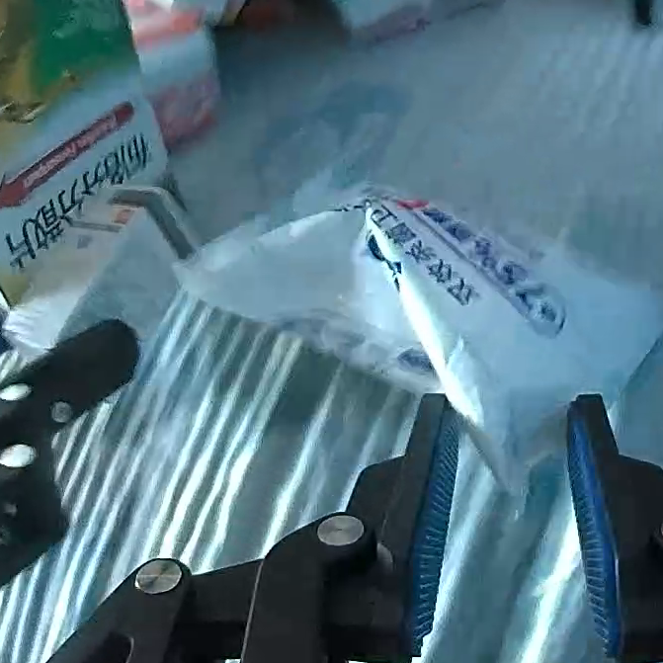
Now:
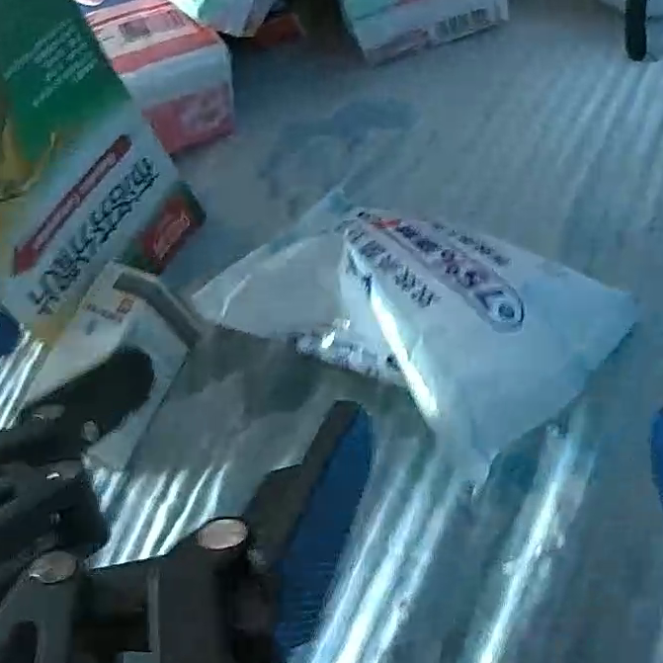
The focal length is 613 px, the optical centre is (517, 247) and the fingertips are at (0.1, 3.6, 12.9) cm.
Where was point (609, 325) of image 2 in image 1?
[643, 329]
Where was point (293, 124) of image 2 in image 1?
[282, 112]
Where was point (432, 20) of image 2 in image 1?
out of view
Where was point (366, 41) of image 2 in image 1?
[354, 19]
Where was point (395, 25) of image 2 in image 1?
[385, 2]
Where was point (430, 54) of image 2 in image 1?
[423, 32]
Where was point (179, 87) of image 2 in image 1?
[161, 78]
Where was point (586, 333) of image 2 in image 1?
[622, 338]
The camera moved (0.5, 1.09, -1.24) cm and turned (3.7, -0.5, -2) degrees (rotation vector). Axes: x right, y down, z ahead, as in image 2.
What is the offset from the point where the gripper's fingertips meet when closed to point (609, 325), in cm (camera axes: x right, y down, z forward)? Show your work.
Match in image 1: (643, 329)
Lens distortion: small
Corrected for the turn = (643, 329) rotated by (-3.7, 0.5, 2) degrees = (646, 374)
Disparity in y = 374 - 325 = 49 px
Pixels from centre = 374 - 247 = 127 px
Depth = (focal length * move down - pixels from centre * move ahead) / disparity = (613 * 1.09 - 127 * (-1.24)) / 49 = (668.17 - (-157.48)) / 49 = 825.65 / 49 = 16.8 cm
Right of the camera = (x - centre x) * depth / focal length = (609 - 517) * 16.8 / 613 = 2.5 cm
Down from the camera = (y - centre y) * depth / focal length = (325 - 247) * 16.8 / 613 = 2.1 cm
From the fingertips = (right, down, depth) - fingertips = (2.5, 2.1, 16.8) - (0.1, 3.6, 12.9) = (2.4, -1.5, 3.9) cm
Between the fingers? no
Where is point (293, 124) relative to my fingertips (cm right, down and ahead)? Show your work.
Match in image 1: (282, 112)
Lens distortion: noticeable, but triangulation still works here
Corrected for the turn = (282, 112) rotated by (-3.7, 0.5, 2) degrees = (295, 145)
Disparity in y = 145 - 124 = 21 px
Pixels from centre = 145 - 247 = -102 px
Depth = (focal length * move down - pixels from centre * move ahead) / disparity = (613 * 1.09 - (-102) * (-1.24)) / 21 = (668.17 - 126.48) / 21 = 541.69 / 21 = 25.8 cm
Right of the camera ≈ -10.0 cm
Down from the camera ≈ -5.5 cm
From the fingertips = (right, down, depth) - fingertips = (-10.0, -5.5, 25.8) - (0.1, 3.6, 12.9) = (-10.1, -9.1, 12.9) cm
Between the fingers? no
